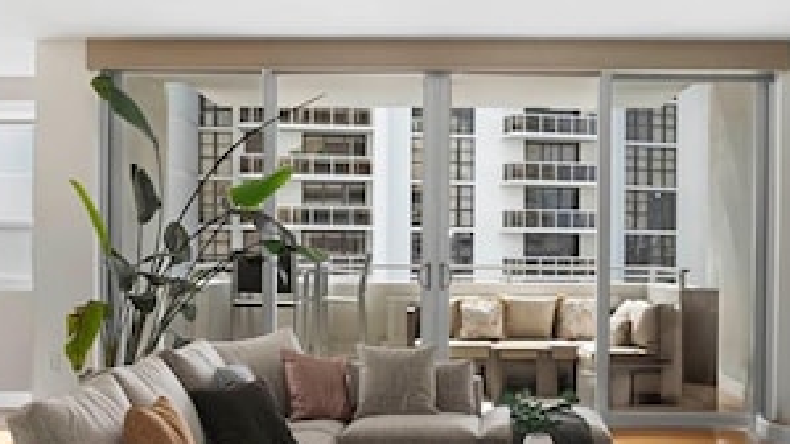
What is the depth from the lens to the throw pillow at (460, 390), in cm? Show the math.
Opposite edges: (457, 359), (457, 413)
Physical size across the view ≈ 30.8 cm
Size in the image = 413 - 359 = 54 px
Focal length ≈ 1110 px
Depth = focal length * physical size / size in the image = 1110 * 30.8 / 54 = 633.1 cm
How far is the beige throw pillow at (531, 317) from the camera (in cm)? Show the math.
Opposite edges: (504, 317), (555, 317)
Physical size across the view ≈ 35.5 cm
Size in the image = 555 - 504 = 51 px
Depth = focal length * physical size / size in the image = 1110 * 35.5 / 51 = 772.6 cm
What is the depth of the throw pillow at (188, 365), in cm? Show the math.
Opposite edges: (176, 347), (207, 386)
Physical size across the view ≈ 24.0 cm
Size in the image = sqrt((207 - 176)^2 + (386 - 347)^2) = 50 px
Depth = focal length * physical size / size in the image = 1110 * 24.0 / 50 = 532.8 cm
